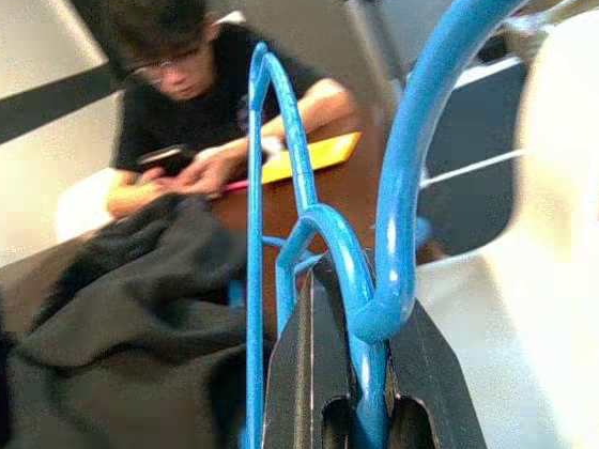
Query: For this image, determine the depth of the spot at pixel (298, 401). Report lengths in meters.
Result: It's 0.066 m away.
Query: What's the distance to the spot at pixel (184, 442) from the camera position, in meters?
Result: Close to 0.246 m.
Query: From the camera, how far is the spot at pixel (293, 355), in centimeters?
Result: Around 7.4 cm.
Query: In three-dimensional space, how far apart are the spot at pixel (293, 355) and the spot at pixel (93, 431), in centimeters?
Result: Just about 26.2 cm.
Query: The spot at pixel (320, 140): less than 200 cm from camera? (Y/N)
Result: Y.
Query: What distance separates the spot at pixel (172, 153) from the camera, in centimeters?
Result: That's 70.7 cm.
